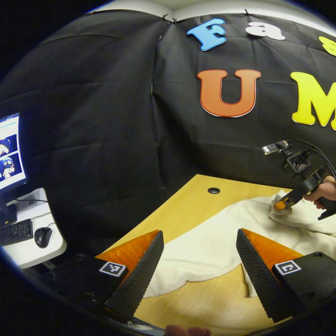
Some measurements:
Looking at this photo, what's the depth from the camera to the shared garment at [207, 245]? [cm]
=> 30.5 cm.
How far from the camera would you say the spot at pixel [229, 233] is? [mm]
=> 326 mm.
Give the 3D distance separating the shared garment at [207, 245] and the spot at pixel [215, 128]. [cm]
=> 57.8 cm.
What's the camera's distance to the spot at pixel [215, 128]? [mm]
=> 670 mm.
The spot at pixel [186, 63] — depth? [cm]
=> 60.8 cm.
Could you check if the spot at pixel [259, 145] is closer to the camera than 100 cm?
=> Yes.
